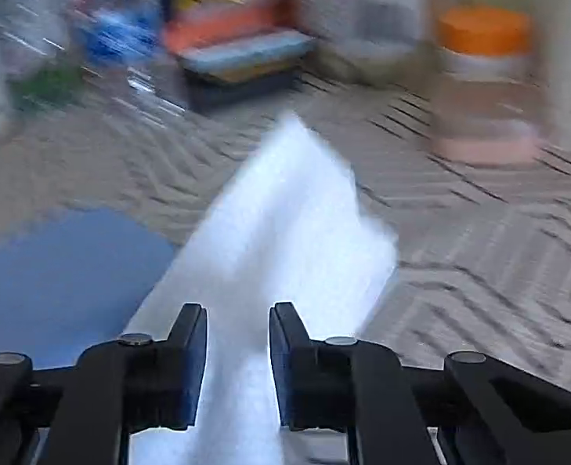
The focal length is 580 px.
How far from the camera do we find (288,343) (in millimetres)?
109

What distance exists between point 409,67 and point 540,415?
1.174ft

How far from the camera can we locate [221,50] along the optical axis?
0.403m

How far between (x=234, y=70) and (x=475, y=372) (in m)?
0.351

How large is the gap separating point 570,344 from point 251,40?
1.028 feet

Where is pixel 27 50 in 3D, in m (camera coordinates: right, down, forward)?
(-0.202, -0.142, 0.412)

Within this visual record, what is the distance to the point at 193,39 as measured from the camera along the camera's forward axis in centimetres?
40.9

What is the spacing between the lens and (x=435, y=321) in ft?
0.710

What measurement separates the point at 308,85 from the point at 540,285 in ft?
0.847

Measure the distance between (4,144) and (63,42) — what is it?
0.331ft

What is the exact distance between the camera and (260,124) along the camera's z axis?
38.0 centimetres

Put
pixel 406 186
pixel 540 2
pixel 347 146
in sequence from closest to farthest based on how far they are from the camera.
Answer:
pixel 406 186 → pixel 347 146 → pixel 540 2

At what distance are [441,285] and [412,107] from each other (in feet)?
0.618

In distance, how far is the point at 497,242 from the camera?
253 mm

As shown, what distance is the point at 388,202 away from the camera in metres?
0.286

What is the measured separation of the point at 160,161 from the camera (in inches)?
13.66

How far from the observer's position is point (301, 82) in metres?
0.433

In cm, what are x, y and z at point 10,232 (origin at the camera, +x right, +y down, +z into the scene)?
(-14.9, 0.2, 29.3)

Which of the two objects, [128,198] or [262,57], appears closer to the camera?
[128,198]

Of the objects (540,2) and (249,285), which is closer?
(249,285)

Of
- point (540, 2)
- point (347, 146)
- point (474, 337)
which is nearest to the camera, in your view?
point (474, 337)

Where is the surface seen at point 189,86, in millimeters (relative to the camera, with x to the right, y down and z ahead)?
(-70, -106, 414)

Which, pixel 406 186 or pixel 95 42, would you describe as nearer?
pixel 406 186
